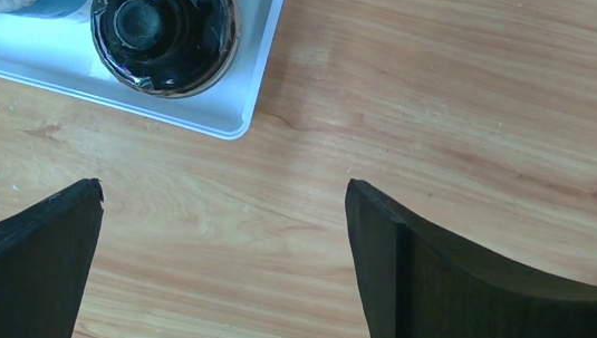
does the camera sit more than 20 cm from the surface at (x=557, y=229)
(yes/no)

Yes.

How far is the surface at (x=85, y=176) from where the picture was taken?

30.2 cm.

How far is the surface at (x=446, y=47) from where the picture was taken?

30.4 cm.

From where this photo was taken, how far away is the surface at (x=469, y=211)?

33.2 cm.

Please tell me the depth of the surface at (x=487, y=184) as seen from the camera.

32.8 cm.

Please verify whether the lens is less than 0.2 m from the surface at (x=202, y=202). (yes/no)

No.

